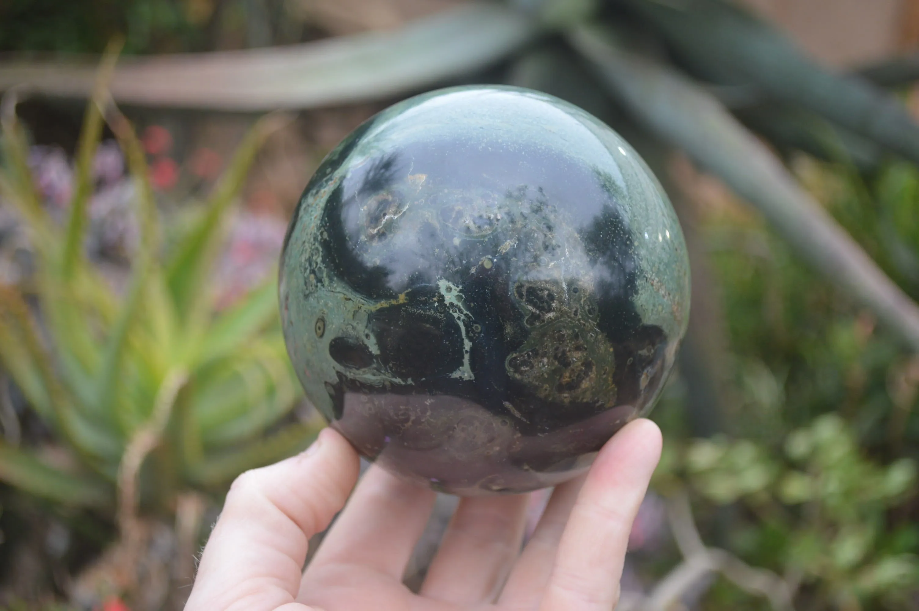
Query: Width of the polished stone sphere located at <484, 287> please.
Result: roughly 10.9 centimetres
